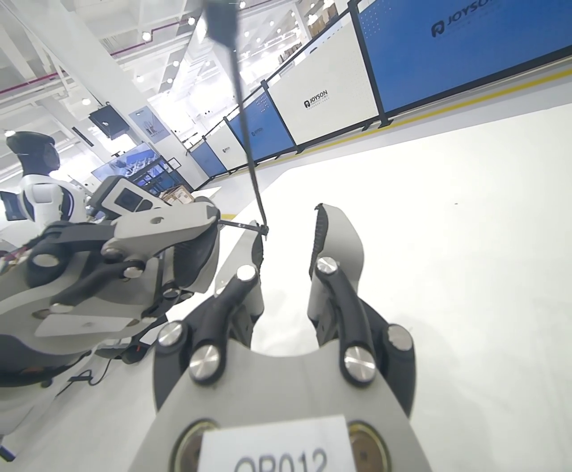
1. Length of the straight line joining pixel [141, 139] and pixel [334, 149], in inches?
Around 149.3in.
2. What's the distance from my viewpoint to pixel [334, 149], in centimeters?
Around 248.7cm.
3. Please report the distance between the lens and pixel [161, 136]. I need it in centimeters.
Around 404.7cm.
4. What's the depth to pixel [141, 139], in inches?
Around 152.6in.
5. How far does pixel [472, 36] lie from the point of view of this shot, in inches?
Around 60.3in.
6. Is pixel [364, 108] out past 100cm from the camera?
Yes.
